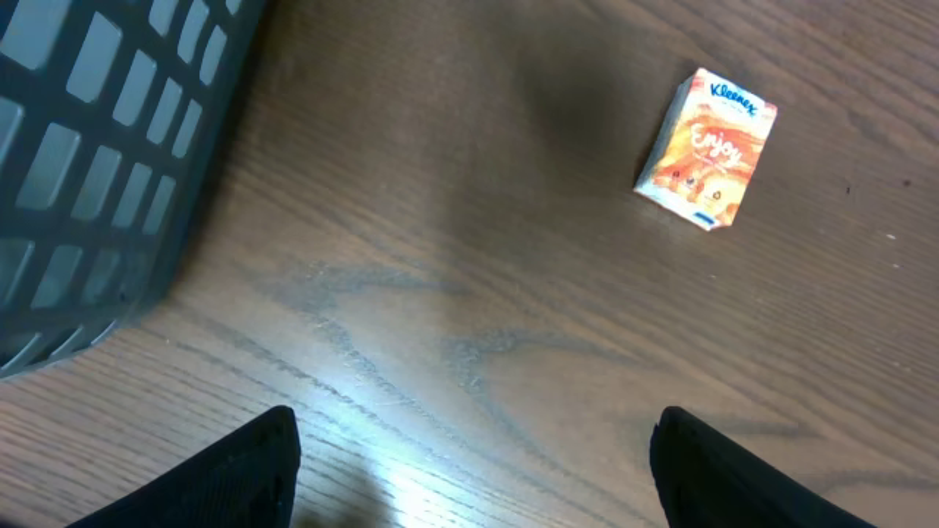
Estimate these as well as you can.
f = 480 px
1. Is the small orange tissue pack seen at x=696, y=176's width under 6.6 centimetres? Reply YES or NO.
YES
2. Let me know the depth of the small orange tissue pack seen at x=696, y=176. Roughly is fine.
25 centimetres
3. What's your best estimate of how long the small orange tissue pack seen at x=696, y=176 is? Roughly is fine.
7 centimetres
